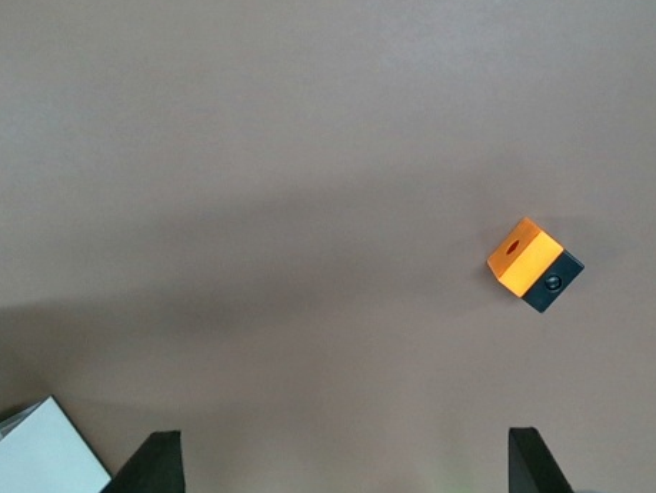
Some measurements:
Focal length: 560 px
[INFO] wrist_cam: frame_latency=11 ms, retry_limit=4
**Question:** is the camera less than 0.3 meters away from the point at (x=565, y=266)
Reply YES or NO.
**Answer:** NO

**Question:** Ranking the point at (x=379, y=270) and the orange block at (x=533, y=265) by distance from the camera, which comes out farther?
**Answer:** point at (x=379, y=270)

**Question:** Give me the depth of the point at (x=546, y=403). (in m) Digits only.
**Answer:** 0.695

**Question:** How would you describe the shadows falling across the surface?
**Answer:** Soft and blurry

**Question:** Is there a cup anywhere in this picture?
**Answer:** No, there is no cup in view.

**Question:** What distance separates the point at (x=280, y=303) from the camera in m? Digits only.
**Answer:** 0.695

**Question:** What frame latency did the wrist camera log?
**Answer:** The logged frame latency was 11 ms.

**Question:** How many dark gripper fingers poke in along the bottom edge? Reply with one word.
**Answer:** Two

